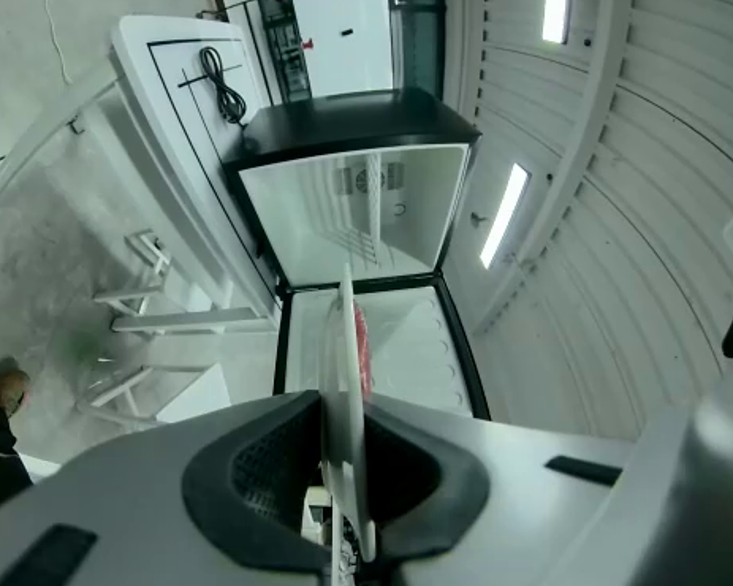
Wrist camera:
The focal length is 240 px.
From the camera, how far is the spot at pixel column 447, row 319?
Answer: approx. 61 cm
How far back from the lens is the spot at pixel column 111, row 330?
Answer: approx. 67 cm
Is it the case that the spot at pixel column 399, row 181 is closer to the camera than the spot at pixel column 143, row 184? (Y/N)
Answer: N
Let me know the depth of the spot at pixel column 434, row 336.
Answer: approx. 58 cm
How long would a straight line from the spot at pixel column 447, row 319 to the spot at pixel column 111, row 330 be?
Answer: approx. 125 cm
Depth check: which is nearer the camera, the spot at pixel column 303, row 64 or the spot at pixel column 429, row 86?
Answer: the spot at pixel column 303, row 64
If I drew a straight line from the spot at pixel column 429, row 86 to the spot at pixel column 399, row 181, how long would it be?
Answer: approx. 333 cm
